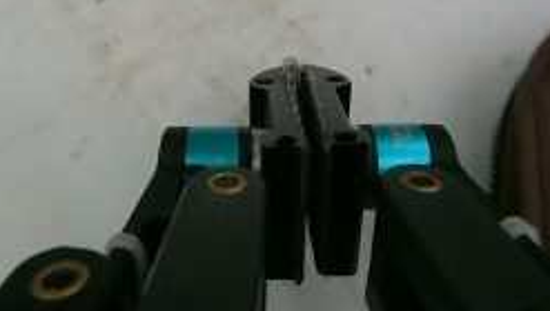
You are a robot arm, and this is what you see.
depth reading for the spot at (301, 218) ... 87 millimeters
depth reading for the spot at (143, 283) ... 69 millimeters
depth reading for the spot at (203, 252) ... 61 millimeters
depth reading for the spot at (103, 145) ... 130 millimeters
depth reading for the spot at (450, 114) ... 128 millimeters
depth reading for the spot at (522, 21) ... 137 millimeters
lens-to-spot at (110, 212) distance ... 123 millimeters
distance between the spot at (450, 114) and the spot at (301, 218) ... 62 millimeters
